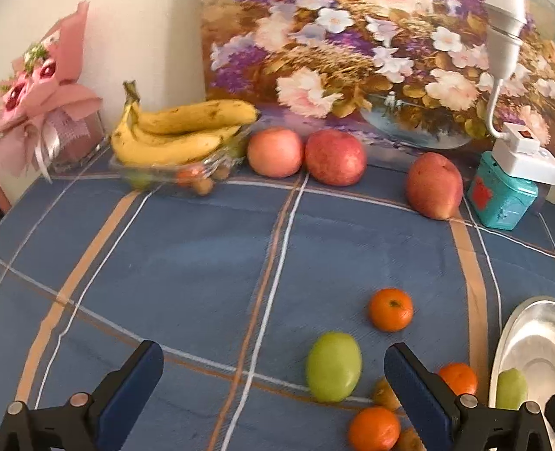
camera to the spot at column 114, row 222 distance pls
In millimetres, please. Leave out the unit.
307
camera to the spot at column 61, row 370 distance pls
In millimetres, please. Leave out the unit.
168
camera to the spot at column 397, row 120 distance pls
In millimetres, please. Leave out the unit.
324
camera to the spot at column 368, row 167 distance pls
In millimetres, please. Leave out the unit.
370
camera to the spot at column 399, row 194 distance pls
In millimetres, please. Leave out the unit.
325
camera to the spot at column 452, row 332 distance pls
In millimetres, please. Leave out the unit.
190
